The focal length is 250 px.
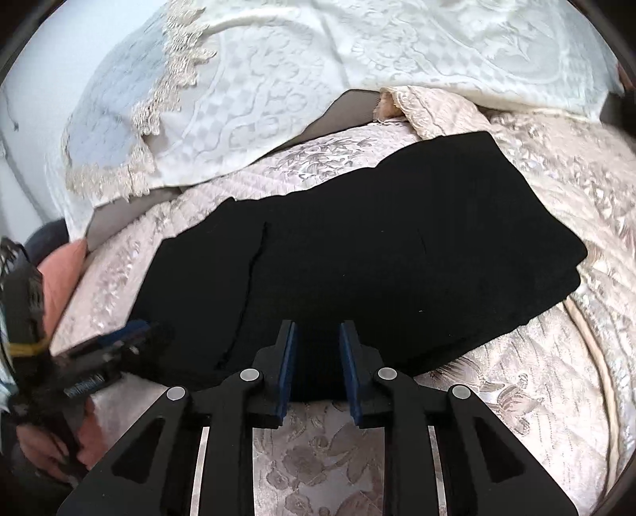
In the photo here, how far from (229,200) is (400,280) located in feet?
0.80

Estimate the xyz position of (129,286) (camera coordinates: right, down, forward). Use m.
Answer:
(-0.321, 0.035, 0.330)

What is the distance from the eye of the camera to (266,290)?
17.8cm

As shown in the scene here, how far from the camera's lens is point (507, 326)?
0.10 meters

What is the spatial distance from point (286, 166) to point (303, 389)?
0.33m

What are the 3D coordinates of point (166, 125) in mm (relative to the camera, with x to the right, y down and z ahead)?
(-329, -308, 397)

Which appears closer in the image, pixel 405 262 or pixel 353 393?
pixel 353 393

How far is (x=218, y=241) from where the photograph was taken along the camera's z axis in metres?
0.25

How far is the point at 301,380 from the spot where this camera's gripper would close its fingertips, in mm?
31

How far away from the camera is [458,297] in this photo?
0.394 feet

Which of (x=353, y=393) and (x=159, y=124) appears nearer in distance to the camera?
(x=353, y=393)

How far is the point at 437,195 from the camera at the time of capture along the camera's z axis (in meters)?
0.16

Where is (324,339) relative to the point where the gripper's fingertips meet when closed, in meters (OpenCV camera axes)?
(0.003, 0.006, 0.009)

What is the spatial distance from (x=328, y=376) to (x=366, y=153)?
27.5 centimetres

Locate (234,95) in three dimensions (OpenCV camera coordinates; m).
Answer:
(-0.153, -0.319, 0.357)

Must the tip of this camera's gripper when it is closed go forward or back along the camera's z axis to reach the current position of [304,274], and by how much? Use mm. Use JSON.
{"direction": "forward", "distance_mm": 45}

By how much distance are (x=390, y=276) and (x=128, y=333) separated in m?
0.24

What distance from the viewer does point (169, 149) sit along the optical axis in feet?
1.43

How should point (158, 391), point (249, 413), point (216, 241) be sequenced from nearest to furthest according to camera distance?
point (249, 413)
point (158, 391)
point (216, 241)

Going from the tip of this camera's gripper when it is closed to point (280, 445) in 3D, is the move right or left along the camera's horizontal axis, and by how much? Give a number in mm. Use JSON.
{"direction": "left", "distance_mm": 22}

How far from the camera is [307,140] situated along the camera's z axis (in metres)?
0.41

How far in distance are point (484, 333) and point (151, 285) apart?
33.3 cm

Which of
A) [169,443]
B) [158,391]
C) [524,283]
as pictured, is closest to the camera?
[169,443]

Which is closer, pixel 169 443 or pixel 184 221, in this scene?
pixel 169 443

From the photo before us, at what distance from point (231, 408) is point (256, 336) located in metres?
0.10

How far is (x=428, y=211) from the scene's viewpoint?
160 mm

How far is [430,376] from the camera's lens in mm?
109
